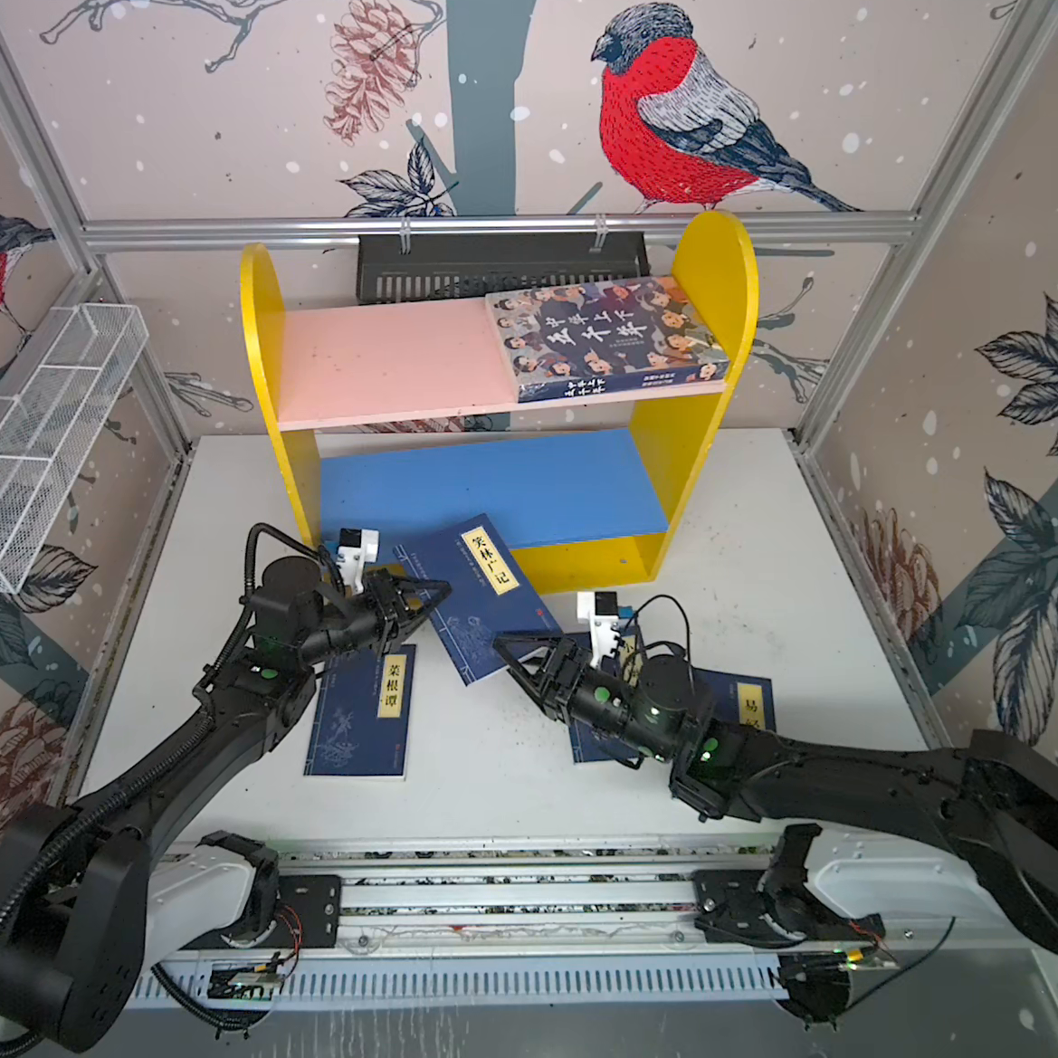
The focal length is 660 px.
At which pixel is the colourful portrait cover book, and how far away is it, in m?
(619, 336), 0.734 m
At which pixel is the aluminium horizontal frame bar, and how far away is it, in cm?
(104, 233), 91.9 cm
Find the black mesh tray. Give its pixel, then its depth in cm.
(433, 268), 96.2 cm
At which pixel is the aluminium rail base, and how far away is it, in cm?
(492, 921), 74.7 cm
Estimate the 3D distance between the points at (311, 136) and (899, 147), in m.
0.780
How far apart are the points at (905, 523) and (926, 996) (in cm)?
60.9
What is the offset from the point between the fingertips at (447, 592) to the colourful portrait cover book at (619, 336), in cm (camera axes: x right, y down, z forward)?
19.3, -29.2, -4.0
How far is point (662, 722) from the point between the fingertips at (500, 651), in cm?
20.3
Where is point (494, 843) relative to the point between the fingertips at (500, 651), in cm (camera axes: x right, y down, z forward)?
-0.3, 25.2, 6.3
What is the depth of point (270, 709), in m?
0.596
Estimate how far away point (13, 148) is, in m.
0.833
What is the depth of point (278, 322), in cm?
79.7
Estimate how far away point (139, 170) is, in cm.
89.3
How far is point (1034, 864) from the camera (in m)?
0.423
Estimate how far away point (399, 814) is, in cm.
83.0
